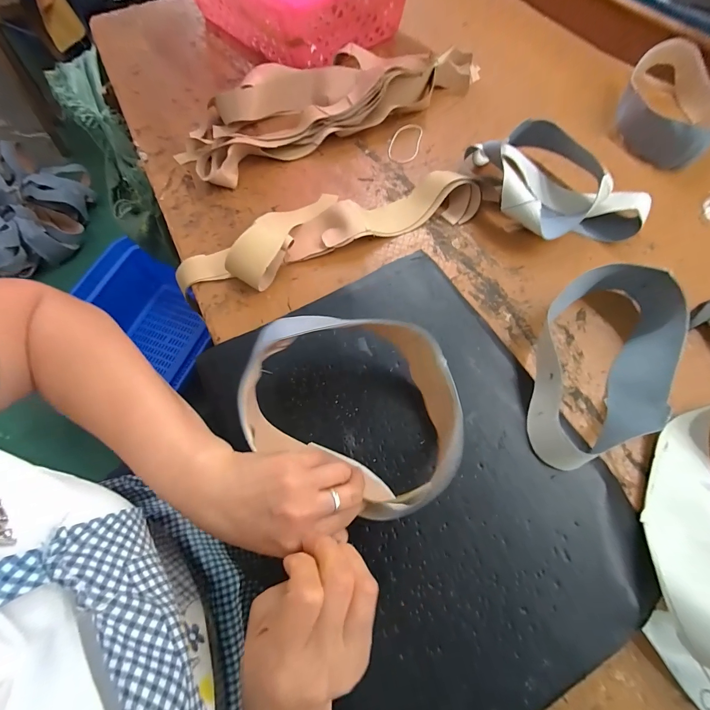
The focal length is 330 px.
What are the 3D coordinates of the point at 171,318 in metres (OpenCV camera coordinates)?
(-0.661, -0.132, 1.175)

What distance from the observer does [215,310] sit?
1.359 ft

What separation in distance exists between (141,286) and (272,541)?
1.261 m

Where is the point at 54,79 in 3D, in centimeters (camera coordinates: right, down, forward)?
(-58.5, -53.7, 63.4)

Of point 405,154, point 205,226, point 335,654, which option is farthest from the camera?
point 405,154

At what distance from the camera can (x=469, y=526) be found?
0.300m

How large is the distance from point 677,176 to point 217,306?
0.738m

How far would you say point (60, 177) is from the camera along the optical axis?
1226 mm

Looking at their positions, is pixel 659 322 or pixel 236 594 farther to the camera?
pixel 659 322

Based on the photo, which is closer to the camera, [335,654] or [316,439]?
[335,654]

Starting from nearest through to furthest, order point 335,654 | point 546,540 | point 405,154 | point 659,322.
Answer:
1. point 335,654
2. point 546,540
3. point 659,322
4. point 405,154

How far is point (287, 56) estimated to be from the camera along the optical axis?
0.561 metres

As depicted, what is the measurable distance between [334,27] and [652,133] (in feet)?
1.764

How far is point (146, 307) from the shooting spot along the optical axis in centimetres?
119.2

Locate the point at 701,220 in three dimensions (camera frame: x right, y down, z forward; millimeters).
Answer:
(502, -194, 471)

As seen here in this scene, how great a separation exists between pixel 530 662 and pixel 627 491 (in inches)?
7.24

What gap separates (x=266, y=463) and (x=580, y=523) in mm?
287

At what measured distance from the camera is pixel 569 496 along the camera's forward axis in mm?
307

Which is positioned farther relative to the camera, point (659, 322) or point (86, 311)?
point (659, 322)

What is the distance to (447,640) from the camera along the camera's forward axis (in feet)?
0.874

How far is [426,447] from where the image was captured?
328 millimetres

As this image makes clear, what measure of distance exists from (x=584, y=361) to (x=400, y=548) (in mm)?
295

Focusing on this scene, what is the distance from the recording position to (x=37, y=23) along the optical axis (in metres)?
1.190
